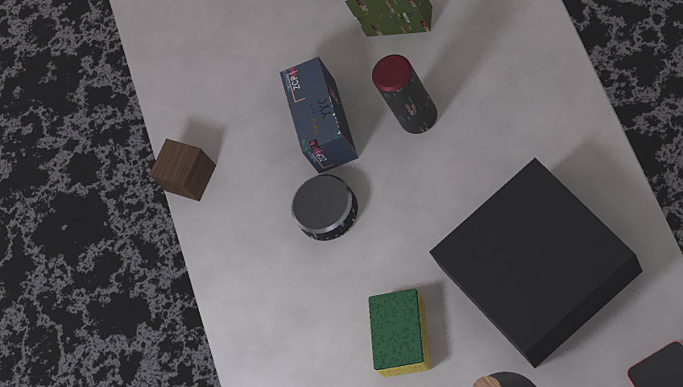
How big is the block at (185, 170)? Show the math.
Real size: about 7.8 cm
Endpoints: (157, 157), (208, 181)
Size in pixels = sqrt((208 - 157)^2 + (181 - 157)^2) = 56 px
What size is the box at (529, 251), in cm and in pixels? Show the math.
Real size: about 19.4 cm
Endpoints: (485, 202), (589, 318)
Size in pixels = sqrt((589 - 485)^2 + (318 - 202)^2) = 156 px
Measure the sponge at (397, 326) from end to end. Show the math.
Real size: about 10.4 cm
Endpoints: (394, 292), (402, 373)
Size in pixels = sqrt((402 - 394)^2 + (373 - 292)^2) = 81 px
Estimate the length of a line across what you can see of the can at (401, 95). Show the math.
Real size: about 5.1 cm
Endpoints: (388, 104), (421, 83)
Size in pixels = sqrt((421 - 388)^2 + (104 - 83)^2) = 39 px
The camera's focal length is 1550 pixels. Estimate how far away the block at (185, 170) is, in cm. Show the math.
Distance from the camera = focal length * real size / size in pixels = 1550 * 7.8 / 56 = 215.9 cm
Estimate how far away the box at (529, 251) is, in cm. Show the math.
Distance from the camera = focal length * real size / size in pixels = 1550 * 19.4 / 156 = 192.8 cm
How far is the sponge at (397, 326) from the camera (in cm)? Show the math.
Distance from the camera = focal length * real size / size in pixels = 1550 * 10.4 / 81 = 199.0 cm
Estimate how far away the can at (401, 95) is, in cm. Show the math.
Distance from the camera = focal length * real size / size in pixels = 1550 * 5.1 / 39 = 202.7 cm
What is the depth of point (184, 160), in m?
2.119
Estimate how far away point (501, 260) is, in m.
1.909
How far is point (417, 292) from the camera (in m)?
1.961
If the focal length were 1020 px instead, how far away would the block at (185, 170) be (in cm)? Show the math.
Distance from the camera = focal length * real size / size in pixels = 1020 * 7.8 / 56 = 142.1 cm
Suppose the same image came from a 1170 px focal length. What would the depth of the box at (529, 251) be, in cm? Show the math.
Distance from the camera = focal length * real size / size in pixels = 1170 * 19.4 / 156 = 145.5 cm
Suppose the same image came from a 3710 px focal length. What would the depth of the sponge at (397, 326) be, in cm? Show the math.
Distance from the camera = focal length * real size / size in pixels = 3710 * 10.4 / 81 = 476.3 cm
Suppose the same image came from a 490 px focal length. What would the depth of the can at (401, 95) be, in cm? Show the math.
Distance from the camera = focal length * real size / size in pixels = 490 * 5.1 / 39 = 64.1 cm
